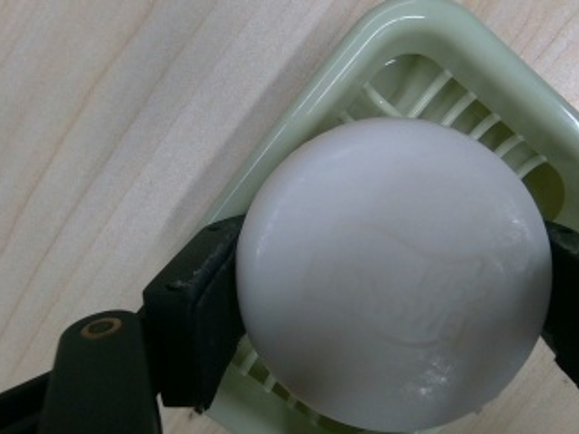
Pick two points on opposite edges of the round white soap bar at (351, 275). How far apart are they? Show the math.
Physical span ~ 6.2 cm
Edge pixels: (237, 275), (549, 275)
Span in the image = 549 - 237 = 312 px
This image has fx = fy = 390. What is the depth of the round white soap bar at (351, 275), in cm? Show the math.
Distance from the camera = focal length * physical span / span in the image = 390 * 6.2 / 312 = 7.8 cm
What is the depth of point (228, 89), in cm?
12.3
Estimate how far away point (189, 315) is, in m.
0.065
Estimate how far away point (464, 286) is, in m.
0.074
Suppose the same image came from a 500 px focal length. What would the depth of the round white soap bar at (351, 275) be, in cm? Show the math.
Distance from the camera = focal length * physical span / span in the image = 500 * 6.2 / 312 = 9.9 cm
